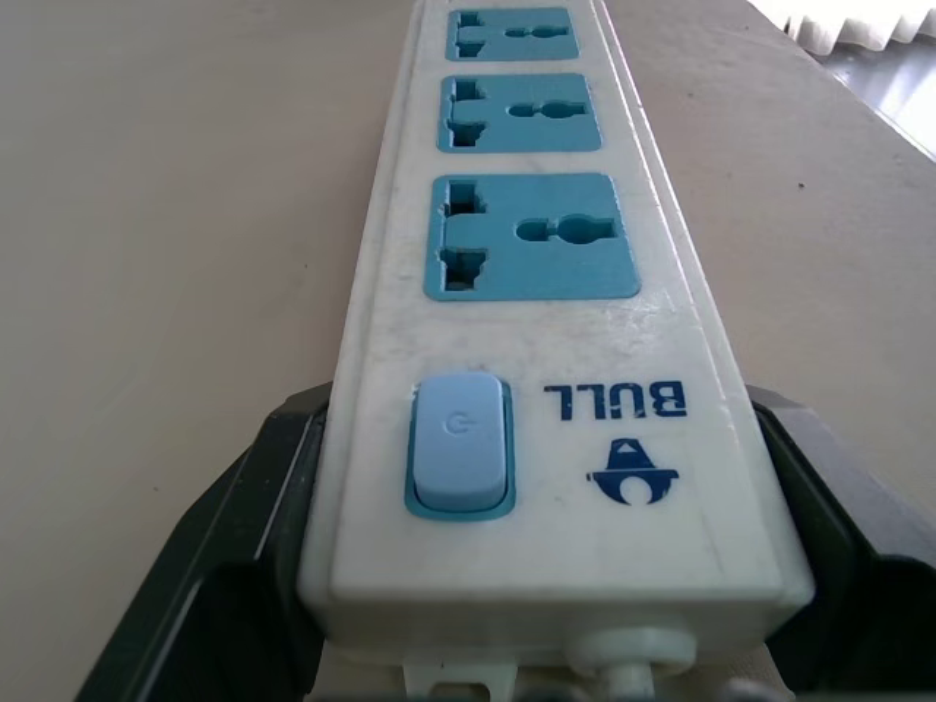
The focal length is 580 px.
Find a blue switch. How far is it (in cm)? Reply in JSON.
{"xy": [458, 443], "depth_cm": 6.7}
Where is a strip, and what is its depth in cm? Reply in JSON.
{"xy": [549, 366], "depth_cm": 7.6}
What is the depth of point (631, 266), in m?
0.088
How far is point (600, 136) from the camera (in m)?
0.113
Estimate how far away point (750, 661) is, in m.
0.083
